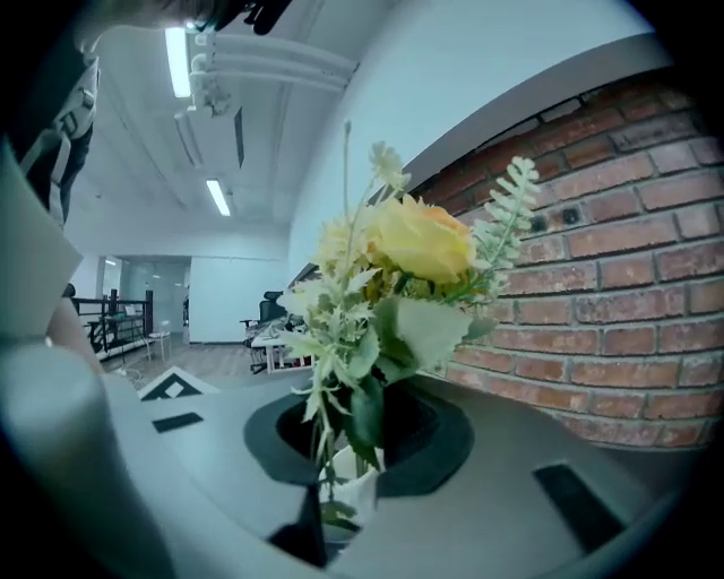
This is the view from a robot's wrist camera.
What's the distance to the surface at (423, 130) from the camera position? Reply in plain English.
It's 0.34 m away.
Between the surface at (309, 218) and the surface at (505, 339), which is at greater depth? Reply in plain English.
The surface at (309, 218) is the farther one.
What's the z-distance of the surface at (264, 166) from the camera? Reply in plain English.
Estimated at 2.14 m.
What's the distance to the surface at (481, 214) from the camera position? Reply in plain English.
Depth: 0.36 m.
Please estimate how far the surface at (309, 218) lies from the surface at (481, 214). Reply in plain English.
About 1.63 m apart.
